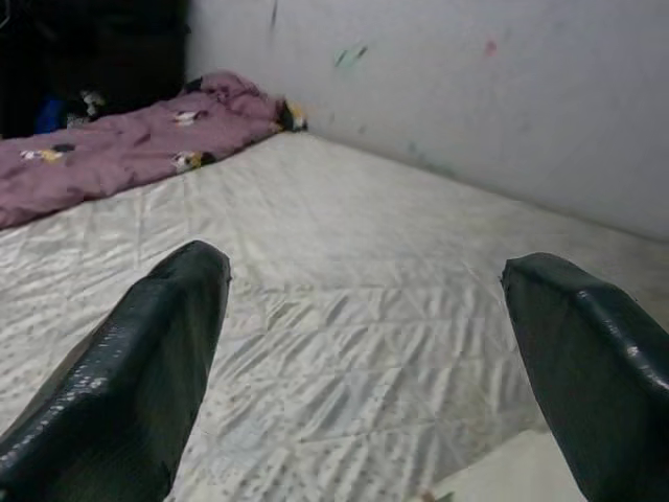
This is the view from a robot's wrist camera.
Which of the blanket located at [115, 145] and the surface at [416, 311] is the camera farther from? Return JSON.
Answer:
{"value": "blanket located at [115, 145]"}
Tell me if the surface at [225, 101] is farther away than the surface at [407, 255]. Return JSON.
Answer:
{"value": true}
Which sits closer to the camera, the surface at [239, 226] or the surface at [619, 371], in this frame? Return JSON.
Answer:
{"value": "surface at [619, 371]"}
